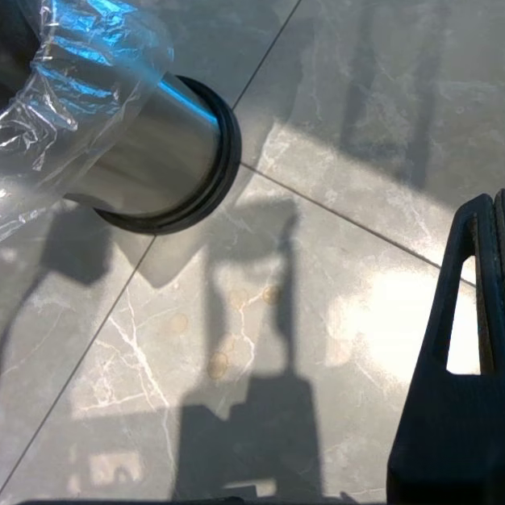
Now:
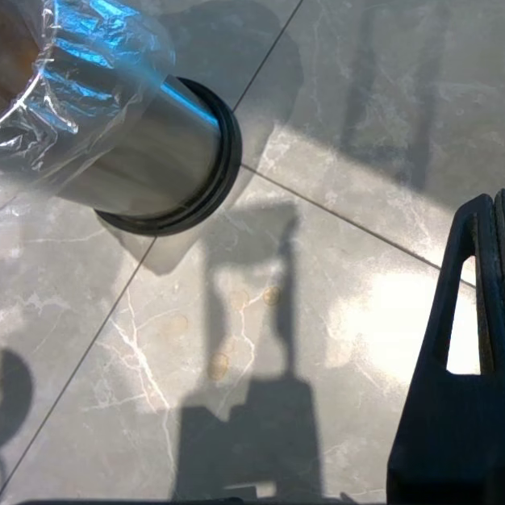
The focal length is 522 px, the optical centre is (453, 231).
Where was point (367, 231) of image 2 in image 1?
[367, 229]
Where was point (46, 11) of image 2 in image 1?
[44, 9]
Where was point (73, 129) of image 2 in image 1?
[73, 126]
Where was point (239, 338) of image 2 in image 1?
[239, 337]
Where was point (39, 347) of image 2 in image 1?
[39, 346]
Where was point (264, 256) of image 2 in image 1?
[263, 254]
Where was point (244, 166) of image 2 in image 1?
[244, 165]
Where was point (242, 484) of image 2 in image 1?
[242, 483]
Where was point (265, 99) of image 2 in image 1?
[264, 97]
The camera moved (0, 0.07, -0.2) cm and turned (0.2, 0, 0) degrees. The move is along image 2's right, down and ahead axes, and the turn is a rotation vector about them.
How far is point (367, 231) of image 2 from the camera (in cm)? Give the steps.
Match in image 1: (367, 229)
Lens distortion: small
Without the rotation = (367, 229) rotated by (-0.2, 0, 0) degrees = (367, 231)
Disparity in x = 367 - 367 = 0 px, too small to triangulate
Estimated depth ≈ 66.8 cm
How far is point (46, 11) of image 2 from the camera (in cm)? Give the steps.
Match in image 1: (44, 9)
Lens distortion: too large to triangulate
Estimated depth ≈ 43.0 cm
